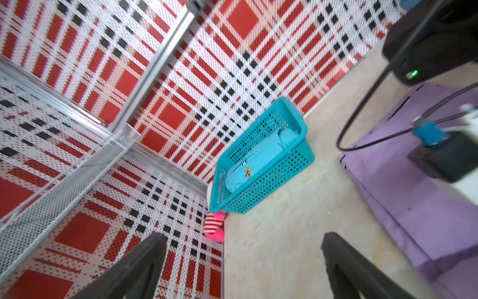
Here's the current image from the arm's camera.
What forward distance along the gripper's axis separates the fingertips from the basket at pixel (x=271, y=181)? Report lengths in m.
0.303 metres or so.
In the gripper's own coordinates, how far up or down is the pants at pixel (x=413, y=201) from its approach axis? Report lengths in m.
It's 0.082 metres down in the gripper's frame.
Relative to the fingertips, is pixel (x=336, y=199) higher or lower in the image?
Pixel (x=336, y=199) is higher in the image.
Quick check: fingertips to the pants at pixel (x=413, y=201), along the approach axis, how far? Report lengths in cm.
11.6 centimetres ahead.
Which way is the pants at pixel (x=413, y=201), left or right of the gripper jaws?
Looks like right.
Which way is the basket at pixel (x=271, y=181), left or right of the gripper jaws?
Hmm, right.
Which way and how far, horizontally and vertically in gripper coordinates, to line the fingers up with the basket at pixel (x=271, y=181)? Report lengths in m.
It's 0.082 metres right and 0.191 metres down.
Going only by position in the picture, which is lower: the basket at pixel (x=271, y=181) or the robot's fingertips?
In the picture, the robot's fingertips appear lower than the basket at pixel (x=271, y=181).
